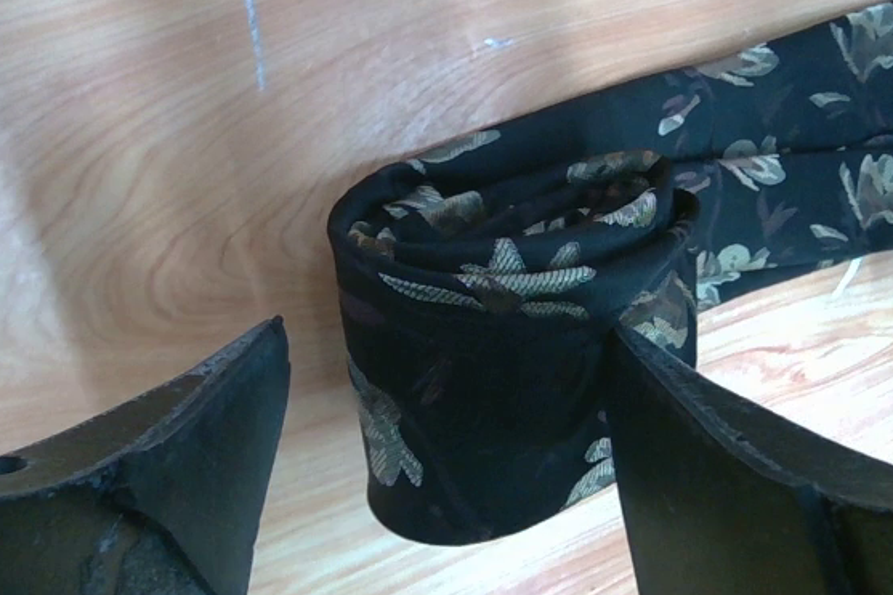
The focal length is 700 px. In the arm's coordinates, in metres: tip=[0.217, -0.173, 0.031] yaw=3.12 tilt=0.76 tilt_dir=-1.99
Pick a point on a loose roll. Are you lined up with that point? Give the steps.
Loose roll: at (497, 331)
Where the gripper would land if lowered vertically: (445, 337)
Gap right in the image ≈ 0.001 m
Gap up in the image ≈ 0.009 m
Image right, in the arm's axes = (cos(yaw), sin(yaw)) = (cos(3.12), sin(3.12)) = (-1.000, 0.022)
Image up, in the arm's axes = (-sin(yaw), cos(yaw)) = (-0.022, -1.000)
Move = gap right · image right + gap up · image up = 0.001 · (-1.000, 0.022) + 0.009 · (-0.022, -1.000) = (-0.001, -0.009) m
Target = tip + move = (0.217, -0.173) + (-0.001, -0.009) = (0.216, -0.182) m
Distance to move = √((-0.001)² + (-0.009)²) = 0.009 m
Lined up (within 0.02 m)? 0.009 < 0.02, so yes
